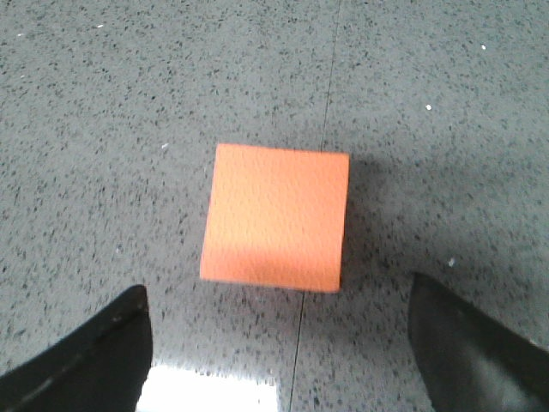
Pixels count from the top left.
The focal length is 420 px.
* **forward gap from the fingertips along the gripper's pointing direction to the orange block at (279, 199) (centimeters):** 7.7
